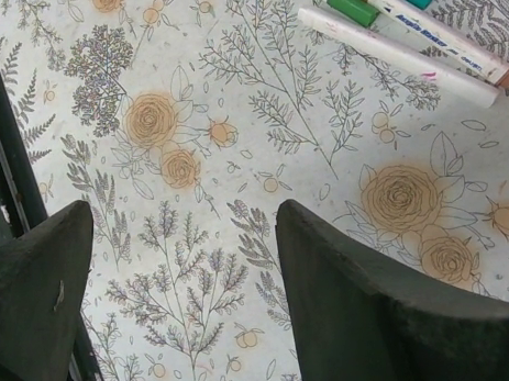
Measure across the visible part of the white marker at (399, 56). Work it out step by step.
Real span ≈ 12.2 cm
Opposite edges: (299, 10), (494, 100)
Span in pixels = sqrt((494 - 299)^2 + (100 - 10)^2) = 215 px
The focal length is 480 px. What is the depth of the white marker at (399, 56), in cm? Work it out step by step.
Distance = focal length * real span / span in pixels = 480 * 12.2 / 215 = 27.2 cm
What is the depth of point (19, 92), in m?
0.388
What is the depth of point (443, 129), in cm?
27.2
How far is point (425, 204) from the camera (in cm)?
27.2
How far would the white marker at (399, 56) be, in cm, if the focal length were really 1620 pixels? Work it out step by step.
Distance = focal length * real span / span in pixels = 1620 * 12.2 / 215 = 91.9 cm
